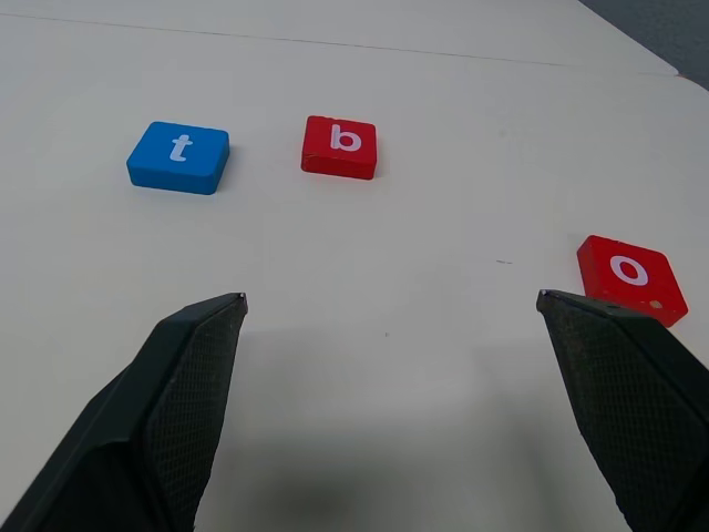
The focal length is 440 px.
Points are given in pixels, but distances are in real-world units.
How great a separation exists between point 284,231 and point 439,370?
0.247 feet

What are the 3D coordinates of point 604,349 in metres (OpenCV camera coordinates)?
(0.046, 0.015, 0.077)

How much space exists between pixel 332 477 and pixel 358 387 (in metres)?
0.025

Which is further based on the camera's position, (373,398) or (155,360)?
(373,398)

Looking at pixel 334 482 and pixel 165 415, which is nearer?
pixel 165 415

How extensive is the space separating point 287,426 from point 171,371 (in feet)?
0.168

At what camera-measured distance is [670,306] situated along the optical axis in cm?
15.3

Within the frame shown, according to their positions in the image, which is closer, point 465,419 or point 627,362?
point 627,362

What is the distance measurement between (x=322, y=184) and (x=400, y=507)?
12.5 centimetres

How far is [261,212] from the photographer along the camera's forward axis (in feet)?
0.551

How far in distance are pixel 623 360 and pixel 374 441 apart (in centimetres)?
6.4

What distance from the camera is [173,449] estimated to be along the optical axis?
0.064m

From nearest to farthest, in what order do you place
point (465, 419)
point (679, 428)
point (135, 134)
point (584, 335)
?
point (679, 428) < point (584, 335) < point (465, 419) < point (135, 134)

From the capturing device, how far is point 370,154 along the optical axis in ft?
0.613

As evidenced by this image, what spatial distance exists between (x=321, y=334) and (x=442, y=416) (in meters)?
0.042

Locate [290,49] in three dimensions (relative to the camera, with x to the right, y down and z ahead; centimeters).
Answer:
(-3.6, -13.3, 26.6)

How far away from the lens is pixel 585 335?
0.275ft

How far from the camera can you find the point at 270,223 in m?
0.165

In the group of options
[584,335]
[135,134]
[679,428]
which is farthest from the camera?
[135,134]

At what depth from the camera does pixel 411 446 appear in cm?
11.4

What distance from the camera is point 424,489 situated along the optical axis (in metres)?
0.108

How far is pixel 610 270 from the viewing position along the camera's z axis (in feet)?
0.521

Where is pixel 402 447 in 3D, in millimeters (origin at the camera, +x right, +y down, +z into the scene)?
(14, 47, 114)
